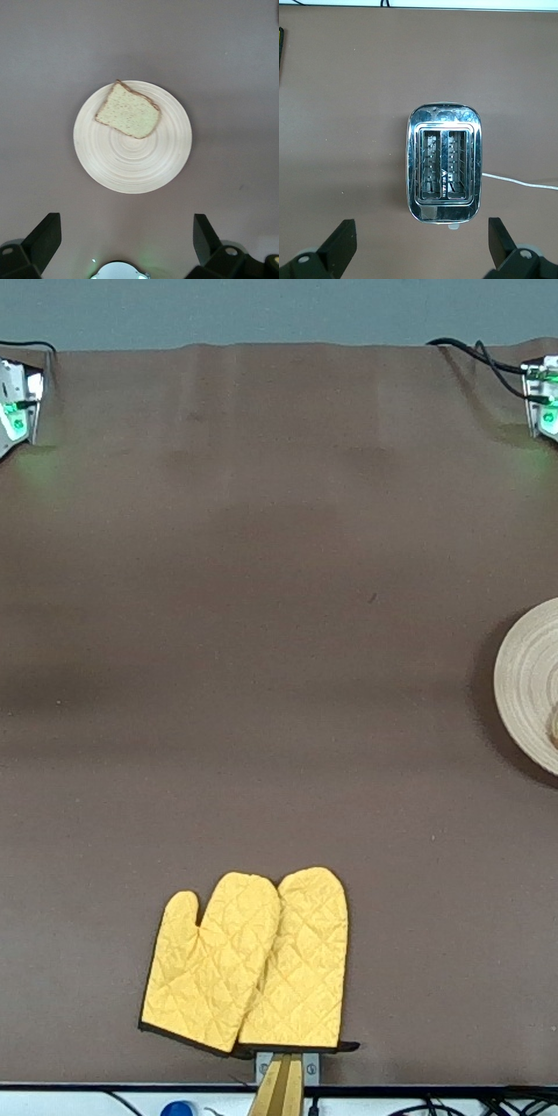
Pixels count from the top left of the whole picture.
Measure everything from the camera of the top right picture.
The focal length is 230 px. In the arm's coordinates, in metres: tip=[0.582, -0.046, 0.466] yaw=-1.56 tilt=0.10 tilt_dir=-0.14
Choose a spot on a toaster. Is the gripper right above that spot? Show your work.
Toaster: pixel (443, 171)
Where the gripper would land: (428, 164)
Error right in the image ≈ 0.031 m
Error up in the image ≈ -0.008 m
Image right, in the arm's axes = (cos(yaw), sin(yaw)) = (cos(-1.56), sin(-1.56)) = (0.011, -1.000)
Image up, in the arm's axes = (-sin(yaw), cos(yaw)) = (1.000, 0.011)
Move = error right × image right + error up × image up = 0.031 × (0.011, -1.000) + (-0.008) × (1.000, 0.011) = (-0.008, -0.031) m
New position = tip + move = (0.582, -0.046) + (-0.008, -0.031) = (0.574, -0.077) m
Distance to move = √((-0.008)² + (-0.031)²) = 0.032 m
Lined up (within 0.02 m)? 0.032 ≥ 0.02, so no
